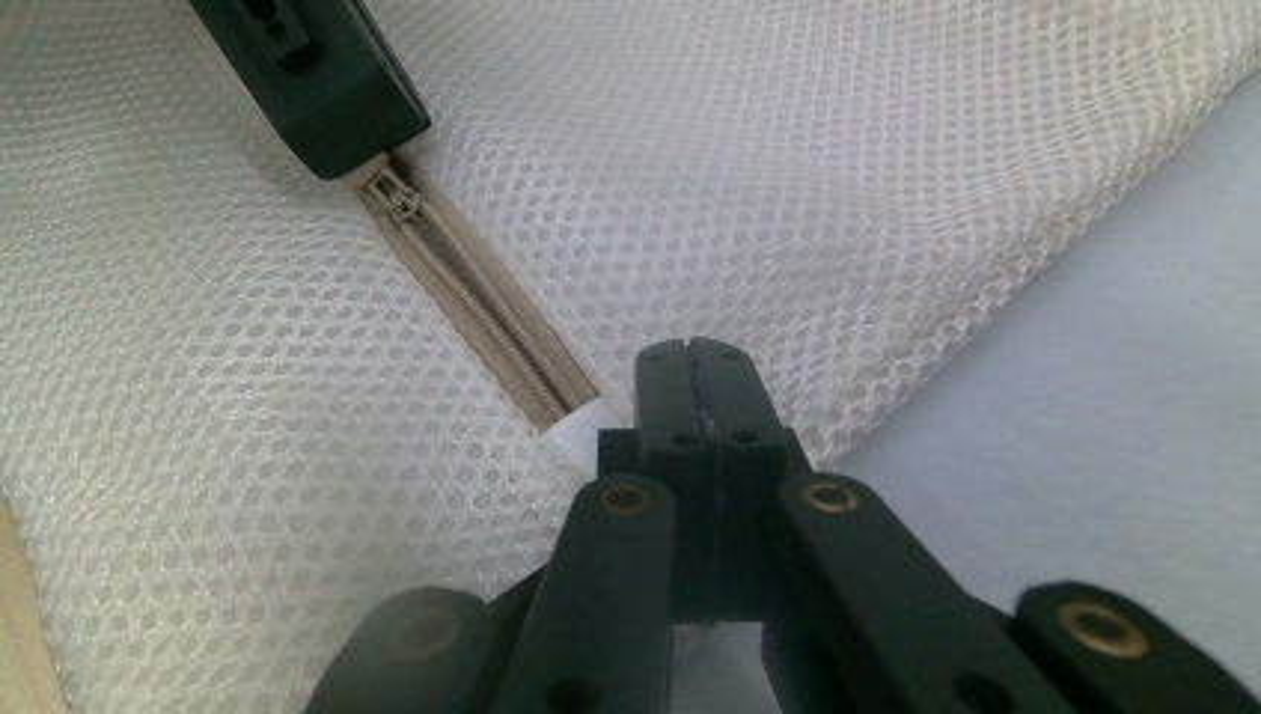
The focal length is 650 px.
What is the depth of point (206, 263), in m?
0.110
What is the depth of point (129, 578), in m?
0.087
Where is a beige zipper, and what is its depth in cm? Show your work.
Location: (453, 263)
Opposite edges: (443, 309), (501, 262)
Size in the image = sqrt((501 - 443)^2 + (309 - 262)^2) = 75 px
Physical size ≈ 1.3 cm
Depth = focal length * physical size / size in the image = 650 * 1.3 / 75 = 11.3 cm
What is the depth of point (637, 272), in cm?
11.1
